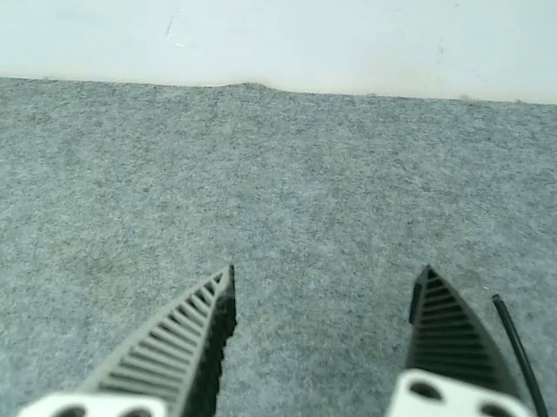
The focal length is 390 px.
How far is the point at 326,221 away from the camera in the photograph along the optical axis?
25.7 centimetres

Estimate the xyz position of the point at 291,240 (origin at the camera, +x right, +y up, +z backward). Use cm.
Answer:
(1.0, -1.9, -24.7)

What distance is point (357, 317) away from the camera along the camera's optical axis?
21.8cm

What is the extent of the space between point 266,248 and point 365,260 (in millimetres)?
61

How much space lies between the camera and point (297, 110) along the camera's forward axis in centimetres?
32.3

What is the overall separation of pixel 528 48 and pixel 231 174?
25.1 centimetres

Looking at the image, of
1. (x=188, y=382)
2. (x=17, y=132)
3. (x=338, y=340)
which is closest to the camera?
(x=188, y=382)

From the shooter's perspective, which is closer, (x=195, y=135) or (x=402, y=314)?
(x=402, y=314)

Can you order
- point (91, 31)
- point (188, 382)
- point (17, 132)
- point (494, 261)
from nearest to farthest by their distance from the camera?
point (188, 382)
point (494, 261)
point (17, 132)
point (91, 31)

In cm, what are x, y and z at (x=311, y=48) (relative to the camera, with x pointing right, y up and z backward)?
(2.9, 13.4, -32.6)

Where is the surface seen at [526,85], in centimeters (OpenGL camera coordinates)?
(21.1, 10.4, -33.0)

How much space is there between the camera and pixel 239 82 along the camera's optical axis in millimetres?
352

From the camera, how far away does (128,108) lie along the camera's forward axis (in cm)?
31.8

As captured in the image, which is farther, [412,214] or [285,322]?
[412,214]

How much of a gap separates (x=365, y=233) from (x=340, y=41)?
0.165 metres

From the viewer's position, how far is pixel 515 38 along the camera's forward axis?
30.1 cm

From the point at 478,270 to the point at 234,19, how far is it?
0.256 meters

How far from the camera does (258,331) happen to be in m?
0.211

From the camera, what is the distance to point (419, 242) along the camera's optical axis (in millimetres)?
250

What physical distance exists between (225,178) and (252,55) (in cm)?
12.6

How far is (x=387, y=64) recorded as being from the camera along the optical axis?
1.087 feet

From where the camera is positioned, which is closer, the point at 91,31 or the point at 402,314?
the point at 402,314

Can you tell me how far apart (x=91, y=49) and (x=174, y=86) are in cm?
8.5
